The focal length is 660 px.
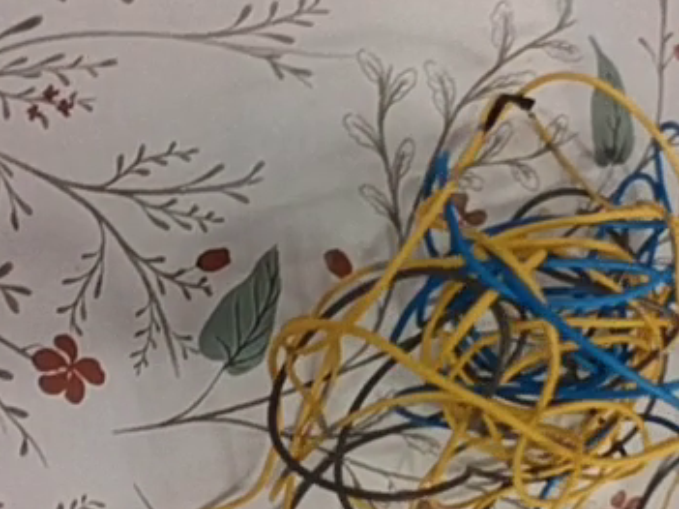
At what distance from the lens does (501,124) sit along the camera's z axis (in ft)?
0.537

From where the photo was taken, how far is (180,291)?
0.530ft

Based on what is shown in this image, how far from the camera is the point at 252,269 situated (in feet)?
0.533

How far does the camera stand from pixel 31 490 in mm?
163

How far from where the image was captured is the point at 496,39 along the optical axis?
16.2cm

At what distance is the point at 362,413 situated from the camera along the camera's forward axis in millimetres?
167

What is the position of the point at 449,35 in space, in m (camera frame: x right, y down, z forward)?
(0.027, -0.056, 0.161)

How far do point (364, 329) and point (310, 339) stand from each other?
0.019m

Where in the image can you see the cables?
(532, 345)

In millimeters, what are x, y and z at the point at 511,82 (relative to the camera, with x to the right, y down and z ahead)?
(44, -45, 163)

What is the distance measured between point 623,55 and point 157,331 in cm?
14.4

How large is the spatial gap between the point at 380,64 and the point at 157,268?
0.075 metres

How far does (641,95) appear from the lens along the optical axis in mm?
166

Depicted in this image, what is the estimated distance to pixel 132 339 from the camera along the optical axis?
0.531 feet

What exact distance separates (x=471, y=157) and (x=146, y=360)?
0.096 metres
